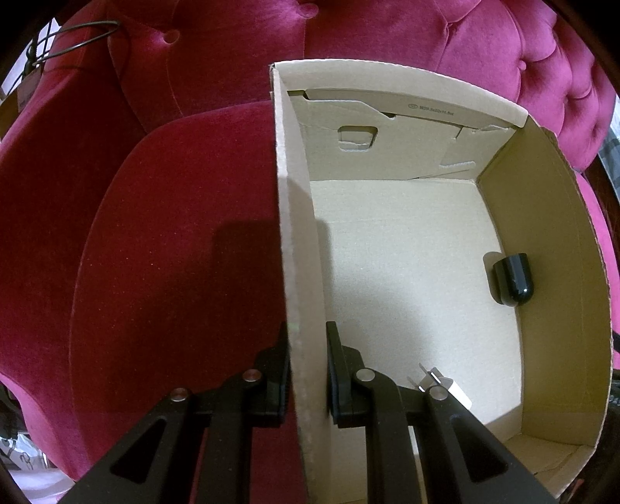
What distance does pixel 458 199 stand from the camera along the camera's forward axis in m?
0.202

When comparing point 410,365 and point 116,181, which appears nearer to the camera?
point 410,365

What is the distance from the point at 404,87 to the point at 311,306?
148 mm

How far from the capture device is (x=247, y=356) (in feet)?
0.525

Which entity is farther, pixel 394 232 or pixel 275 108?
pixel 394 232

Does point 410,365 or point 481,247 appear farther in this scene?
point 481,247

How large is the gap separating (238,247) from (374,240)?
0.113 metres

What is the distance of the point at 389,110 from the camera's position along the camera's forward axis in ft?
0.439

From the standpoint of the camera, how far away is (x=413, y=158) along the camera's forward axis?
18.1 cm

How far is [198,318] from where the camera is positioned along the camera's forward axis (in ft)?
0.558

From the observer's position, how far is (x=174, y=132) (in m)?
0.267

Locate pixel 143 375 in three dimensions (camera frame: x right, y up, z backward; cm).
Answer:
(-13.7, -9.2, -15.2)

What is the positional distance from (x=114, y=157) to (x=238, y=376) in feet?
1.175

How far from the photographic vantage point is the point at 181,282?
182mm

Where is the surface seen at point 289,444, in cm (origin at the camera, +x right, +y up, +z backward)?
(-1.1, -12.8, -13.6)

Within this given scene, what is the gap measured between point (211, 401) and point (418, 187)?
0.769ft

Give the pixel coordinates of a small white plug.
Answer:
(446, 386)

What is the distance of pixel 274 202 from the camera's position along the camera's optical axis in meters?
0.206
